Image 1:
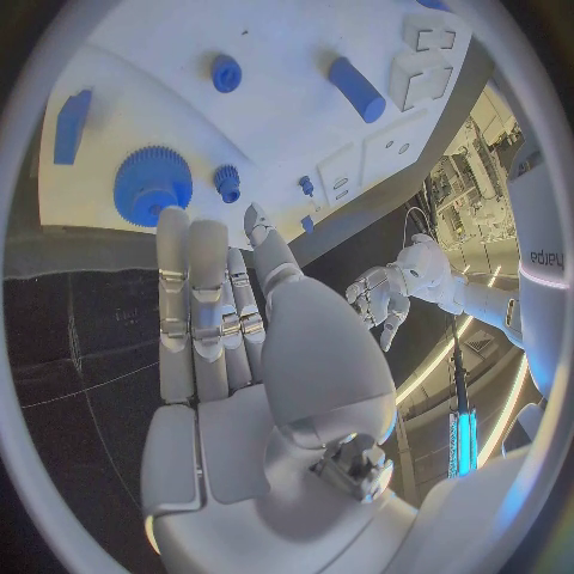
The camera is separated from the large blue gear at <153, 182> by 0.075 m.
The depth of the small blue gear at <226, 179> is 0.116 m.
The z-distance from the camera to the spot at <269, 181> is 0.162 m.
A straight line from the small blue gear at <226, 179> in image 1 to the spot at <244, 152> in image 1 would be 0.023 m long.
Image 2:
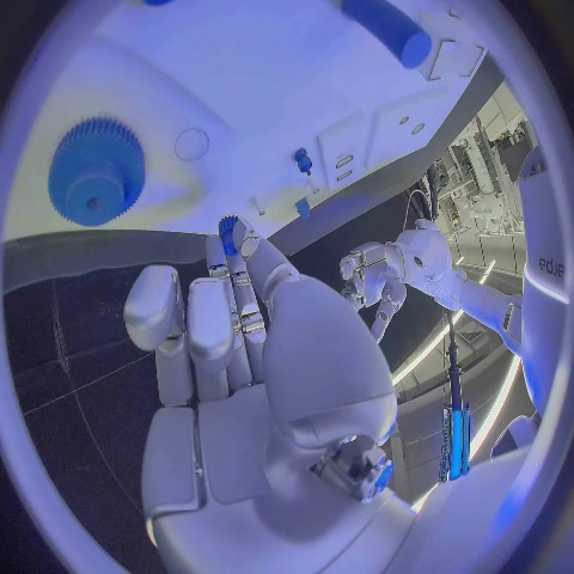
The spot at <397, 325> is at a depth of 1.064 m.
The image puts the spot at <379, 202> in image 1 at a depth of 0.398 m.
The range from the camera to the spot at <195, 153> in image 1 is 0.093 m.
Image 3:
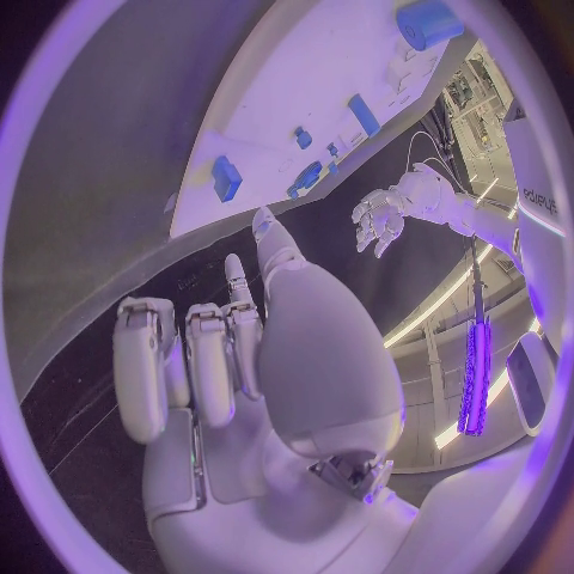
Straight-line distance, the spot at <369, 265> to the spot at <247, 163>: 1.217 m.
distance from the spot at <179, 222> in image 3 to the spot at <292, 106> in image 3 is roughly 0.138 m
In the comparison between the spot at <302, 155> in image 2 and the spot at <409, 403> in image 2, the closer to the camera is the spot at <302, 155> in image 2.
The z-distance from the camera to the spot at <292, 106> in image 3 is 0.088 m.
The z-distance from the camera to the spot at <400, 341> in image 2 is 1.087 m.
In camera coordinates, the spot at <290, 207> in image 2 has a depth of 0.255 m.
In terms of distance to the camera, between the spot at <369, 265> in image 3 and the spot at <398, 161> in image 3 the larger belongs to the spot at <369, 265> in image 3.
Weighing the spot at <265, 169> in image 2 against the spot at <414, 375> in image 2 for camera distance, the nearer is the spot at <265, 169> in image 2.
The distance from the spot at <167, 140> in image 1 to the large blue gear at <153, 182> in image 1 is 0.024 m.
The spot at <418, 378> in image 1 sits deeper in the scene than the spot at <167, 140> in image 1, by 1.690 m.
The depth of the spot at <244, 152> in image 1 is 0.104 m.
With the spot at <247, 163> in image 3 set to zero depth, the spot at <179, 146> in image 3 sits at -0.061 m.
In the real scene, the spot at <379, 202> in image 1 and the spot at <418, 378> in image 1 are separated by 2.609 m, point to point.
